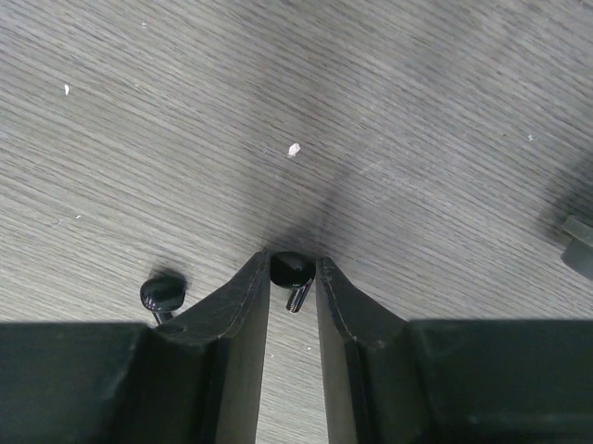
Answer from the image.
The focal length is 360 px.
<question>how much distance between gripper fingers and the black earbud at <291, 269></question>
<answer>5mm</answer>
